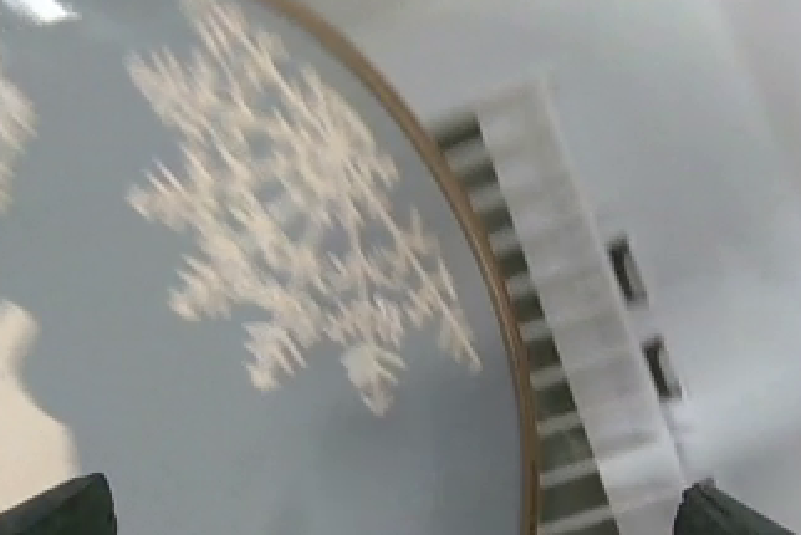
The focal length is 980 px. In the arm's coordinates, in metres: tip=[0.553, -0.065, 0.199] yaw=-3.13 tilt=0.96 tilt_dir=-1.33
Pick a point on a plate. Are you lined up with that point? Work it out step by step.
Plate: at (78, 210)
Going straight down, the gripper lands at: (443, 495)
Offset right in the image ≈ -0.083 m
Offset up in the image ≈ 0.059 m
Image right, in the arm's axes = (cos(yaw), sin(yaw)) = (cos(-3.13), sin(-3.13)) = (-1.000, -0.012)
Image up, in the arm's axes = (-sin(yaw), cos(yaw)) = (0.012, -1.000)
Move = offset right × image right + offset up × image up = -0.083 × (-1.000, -0.012) + 0.059 × (0.012, -1.000) = (0.084, -0.058) m
Goal = tip + move = (0.553, -0.065) + (0.084, -0.058) = (0.637, -0.123) m
Length of the move = √(0.084² + (-0.058)²) = 0.102 m
Lined up (within 0.02 m)? 0.102 ≥ 0.02, so no
